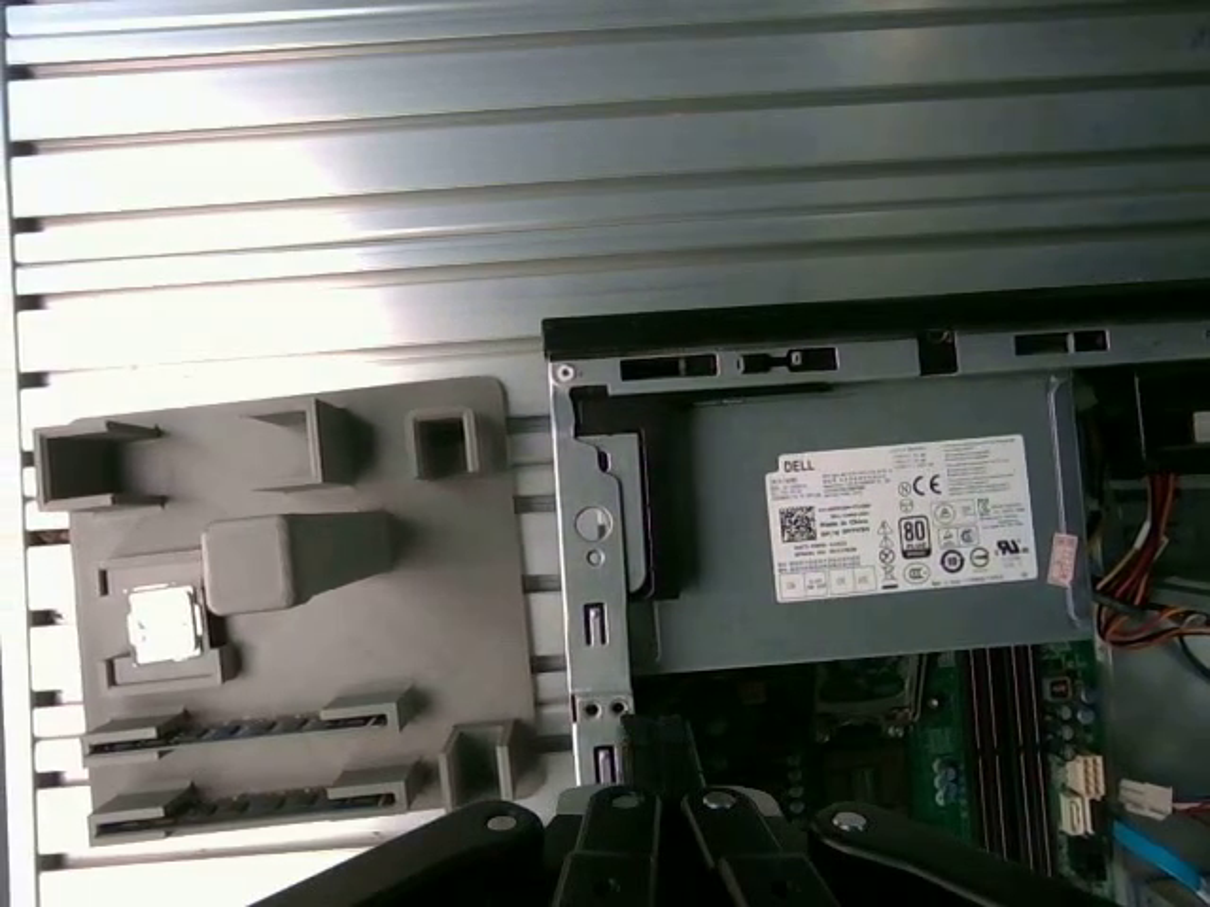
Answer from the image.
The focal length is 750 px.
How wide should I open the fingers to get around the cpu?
3.5 centimetres
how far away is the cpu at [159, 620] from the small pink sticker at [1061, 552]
37.3 centimetres
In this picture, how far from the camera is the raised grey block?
23.1 centimetres
